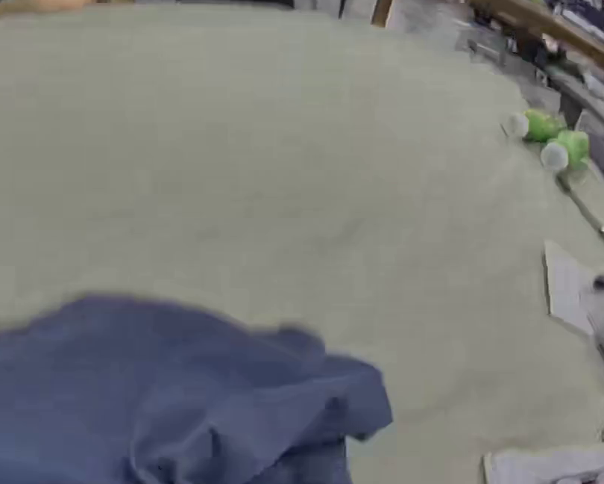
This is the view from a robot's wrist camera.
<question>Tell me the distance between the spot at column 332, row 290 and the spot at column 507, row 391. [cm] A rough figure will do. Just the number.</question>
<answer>13</answer>
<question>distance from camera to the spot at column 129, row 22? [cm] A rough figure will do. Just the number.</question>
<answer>65</answer>
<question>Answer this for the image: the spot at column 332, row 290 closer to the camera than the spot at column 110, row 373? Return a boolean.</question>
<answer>false</answer>
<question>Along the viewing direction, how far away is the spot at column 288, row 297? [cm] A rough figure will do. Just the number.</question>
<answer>25</answer>
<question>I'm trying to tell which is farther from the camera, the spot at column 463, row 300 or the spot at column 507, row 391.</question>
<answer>spot at column 463, row 300</answer>
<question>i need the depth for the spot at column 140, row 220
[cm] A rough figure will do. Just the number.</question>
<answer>27</answer>
